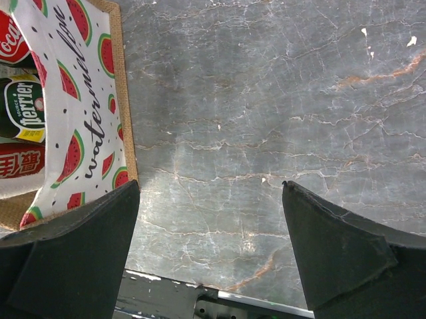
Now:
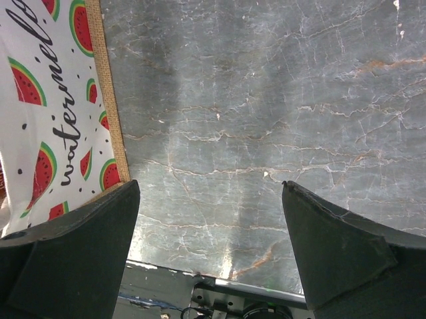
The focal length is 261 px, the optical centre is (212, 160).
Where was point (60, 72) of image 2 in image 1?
[90, 81]
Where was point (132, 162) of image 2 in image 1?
[142, 170]
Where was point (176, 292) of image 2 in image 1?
[178, 306]
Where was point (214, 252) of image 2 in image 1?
[217, 261]
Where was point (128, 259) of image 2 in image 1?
[132, 268]
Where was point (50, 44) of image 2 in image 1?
[83, 60]
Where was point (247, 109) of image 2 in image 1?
[245, 120]
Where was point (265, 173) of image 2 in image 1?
[263, 179]
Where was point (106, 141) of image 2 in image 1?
[121, 150]
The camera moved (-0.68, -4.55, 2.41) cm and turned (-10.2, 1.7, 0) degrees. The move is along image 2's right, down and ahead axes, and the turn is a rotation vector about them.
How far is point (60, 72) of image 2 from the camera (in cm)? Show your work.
Match in image 1: (90, 81)
Lens distortion: small
Corrected for the turn = (90, 81) rotated by (10.2, -1.7, 0) degrees = (71, 25)
Shift in y = 25 - 72 = -47 px
Pixels from centre = 25 - 160 = -135 px
Depth = (focal length * move down - pixels from centre * move ahead) / shift = (261 * (-4.55) - (-135) * 2.41) / (-47) = (-1187.55 - (-325.35)) / (-47) = -862.2 / (-47) = 18.3 cm
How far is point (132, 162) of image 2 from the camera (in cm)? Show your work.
Match in image 1: (142, 170)
Lens distortion: small
Corrected for the turn = (142, 170) rotated by (10.2, -1.7, 0) degrees = (133, 123)
Shift in y = 123 - 162 = -39 px
Pixels from centre = 123 - 160 = -37 px
Depth = (focal length * move down - pixels from centre * move ahead) / shift = (261 * (-4.55) - (-37) * 2.41) / (-39) = (-1187.55 - (-89.17)) / (-39) = -1098.38 / (-39) = 28.2 cm
